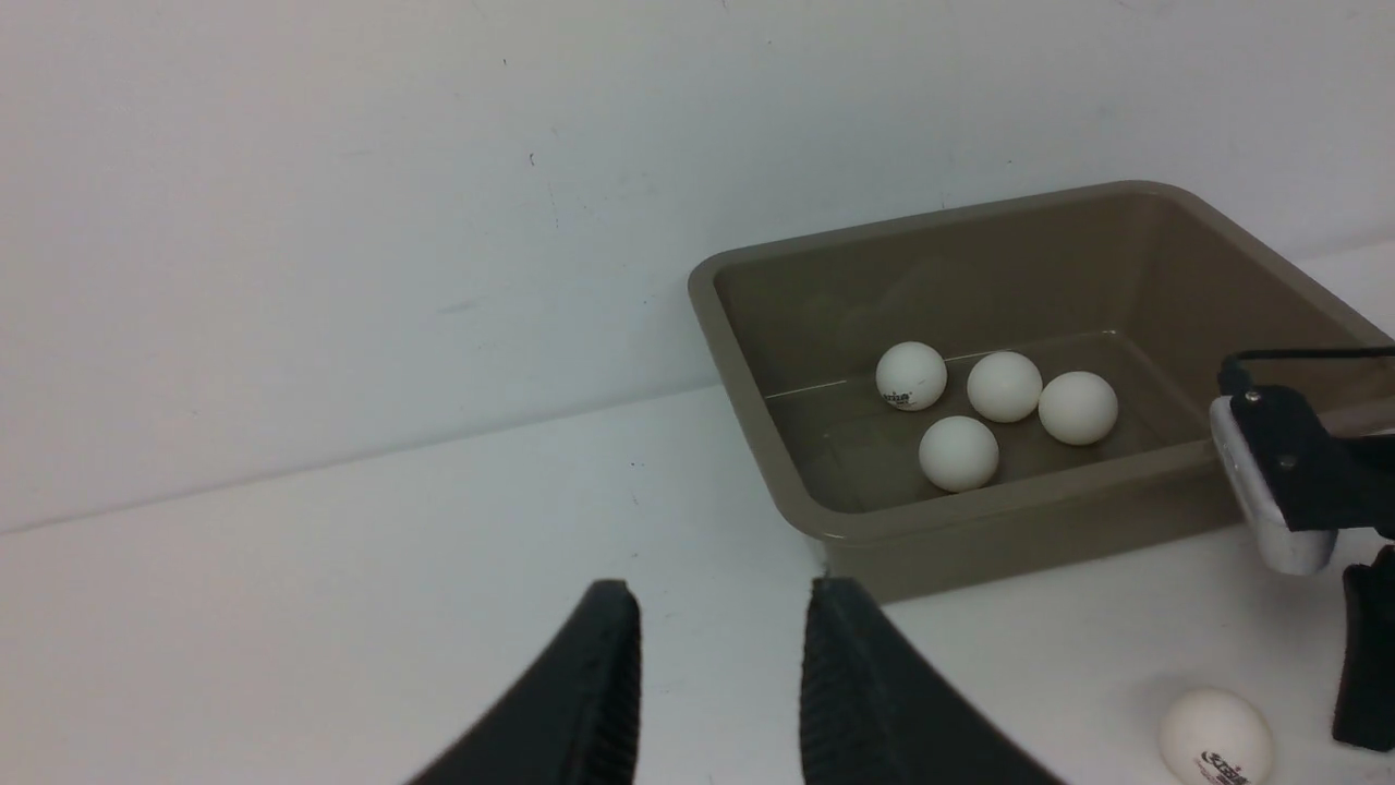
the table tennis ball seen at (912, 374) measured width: 3.9 centimetres
